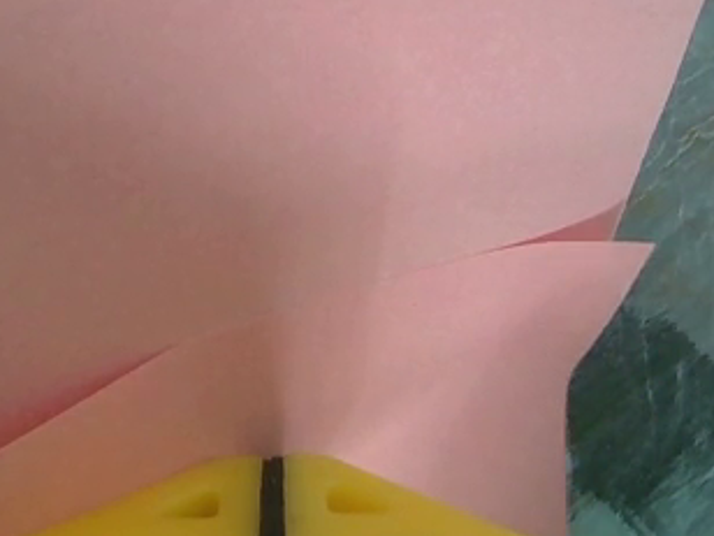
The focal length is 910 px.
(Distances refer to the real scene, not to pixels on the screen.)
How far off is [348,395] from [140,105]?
4.5cm

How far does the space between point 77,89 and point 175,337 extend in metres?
0.026

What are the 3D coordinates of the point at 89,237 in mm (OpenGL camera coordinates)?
(-21, 2, -69)

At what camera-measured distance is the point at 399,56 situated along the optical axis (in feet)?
0.266

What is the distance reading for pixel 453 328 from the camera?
107 millimetres

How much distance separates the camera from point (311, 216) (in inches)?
3.28

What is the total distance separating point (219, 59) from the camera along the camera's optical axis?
0.068m

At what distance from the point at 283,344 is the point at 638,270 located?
0.061m

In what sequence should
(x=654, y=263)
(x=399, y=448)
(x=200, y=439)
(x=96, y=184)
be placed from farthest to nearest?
(x=654, y=263)
(x=399, y=448)
(x=200, y=439)
(x=96, y=184)

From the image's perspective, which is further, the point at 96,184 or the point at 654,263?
the point at 654,263

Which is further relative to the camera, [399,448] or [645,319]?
[645,319]

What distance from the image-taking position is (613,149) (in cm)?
11.1

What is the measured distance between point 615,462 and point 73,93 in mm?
121

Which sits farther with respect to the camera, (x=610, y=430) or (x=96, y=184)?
(x=610, y=430)

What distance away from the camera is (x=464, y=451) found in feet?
0.397

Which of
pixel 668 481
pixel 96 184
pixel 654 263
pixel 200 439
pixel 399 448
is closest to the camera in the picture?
pixel 96 184

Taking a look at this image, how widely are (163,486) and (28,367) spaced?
1.9cm

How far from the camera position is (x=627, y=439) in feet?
0.510

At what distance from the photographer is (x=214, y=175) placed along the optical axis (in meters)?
0.074

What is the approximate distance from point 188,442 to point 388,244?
0.089 feet

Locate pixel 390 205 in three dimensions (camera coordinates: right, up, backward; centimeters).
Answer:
(0.3, 0.6, -9.0)

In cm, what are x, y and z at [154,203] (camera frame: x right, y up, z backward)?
(-1.6, 0.5, -7.1)

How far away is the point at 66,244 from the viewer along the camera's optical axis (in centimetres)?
6.7
